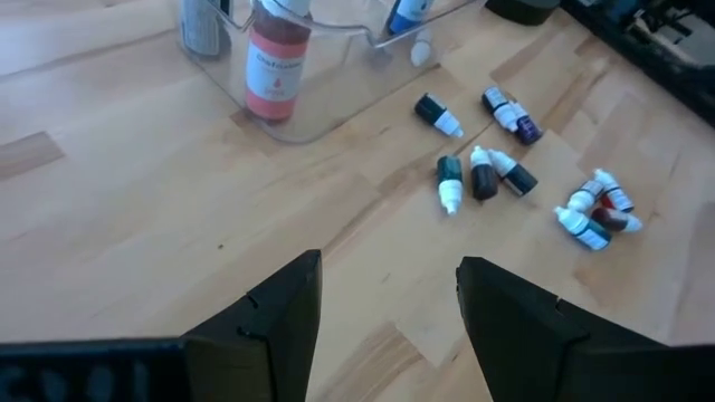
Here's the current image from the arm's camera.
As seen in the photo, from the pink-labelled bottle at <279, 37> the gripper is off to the right.
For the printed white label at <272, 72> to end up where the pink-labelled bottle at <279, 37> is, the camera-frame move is 0.9 cm right, 1.3 cm up and 1.9 cm back.
